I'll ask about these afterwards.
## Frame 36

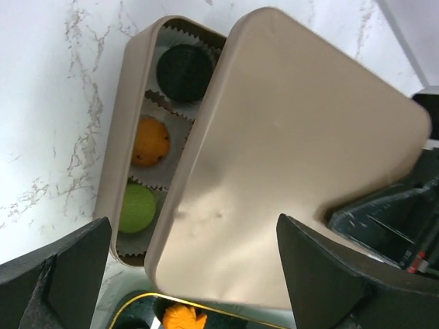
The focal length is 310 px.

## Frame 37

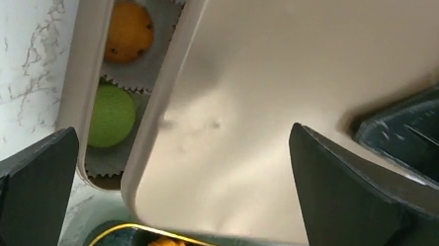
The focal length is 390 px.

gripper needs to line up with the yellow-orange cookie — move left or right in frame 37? left
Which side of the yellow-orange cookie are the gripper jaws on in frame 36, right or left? right
